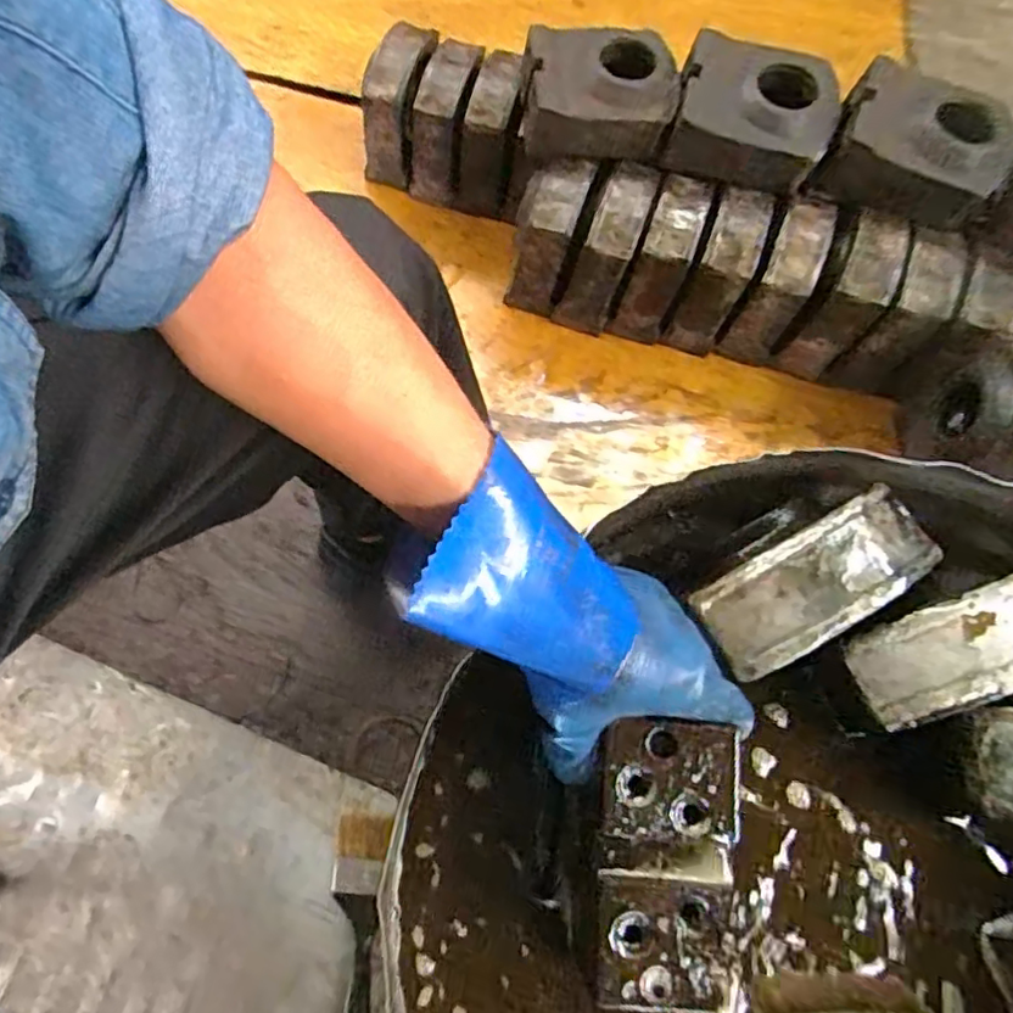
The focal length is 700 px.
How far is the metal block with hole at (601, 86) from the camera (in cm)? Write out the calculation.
Opposite edges: (524, 96), (680, 96)
Real span ≈ 19.9 cm
Span in the image = 680 − 524 = 156 px
Distance from the camera = focal length × real span ÷ span in the image = 700 × 19.9 ÷ 156 = 89.3 cm
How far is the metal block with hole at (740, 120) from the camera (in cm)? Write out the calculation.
Opposite edges: (682, 79), (838, 120)
Real span ≈ 20.4 cm
Span in the image = √((838 − 682)² + (120 − 79)²) = 161 px
Distance from the camera = focal length × real span ÷ span in the image = 700 × 20.4 ÷ 161 = 88.7 cm
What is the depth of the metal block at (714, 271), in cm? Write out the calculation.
Opposite edges: (757, 191), (687, 351)
Real span ≈ 23.8 cm
Span in the image = √((757 − 687)² + (351 − 191)²) = 175 px
Distance from the camera = focal length × real span ÷ span in the image = 700 × 23.8 ÷ 175 = 95.2 cm
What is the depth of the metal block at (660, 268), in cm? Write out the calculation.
Opposite edges: (695, 179), (631, 339)
Real span ≈ 23.5 cm
Span in the image = √((695 − 631)² + (339 − 179)²) = 172 px
Distance from the camera = focal length × real span ÷ span in the image = 700 × 23.5 ÷ 172 = 95.6 cm
